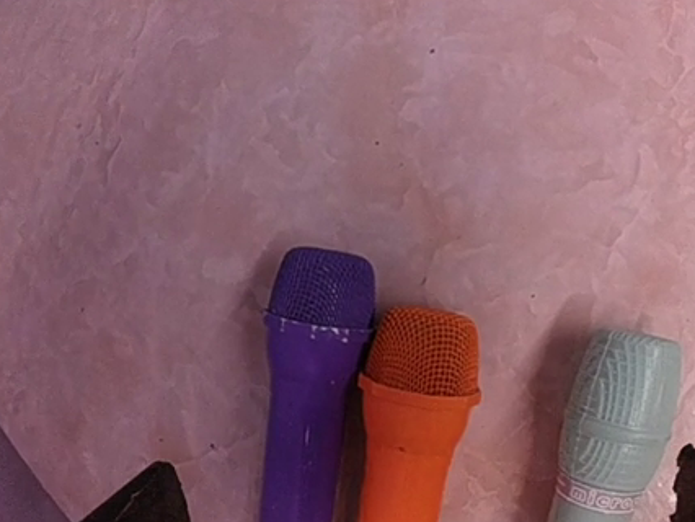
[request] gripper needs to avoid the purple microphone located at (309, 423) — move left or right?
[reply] right
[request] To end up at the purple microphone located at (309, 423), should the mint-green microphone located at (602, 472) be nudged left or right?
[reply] left
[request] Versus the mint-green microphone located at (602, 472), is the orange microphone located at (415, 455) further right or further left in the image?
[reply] left
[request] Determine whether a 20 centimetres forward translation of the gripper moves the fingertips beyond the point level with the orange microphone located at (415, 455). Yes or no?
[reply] yes
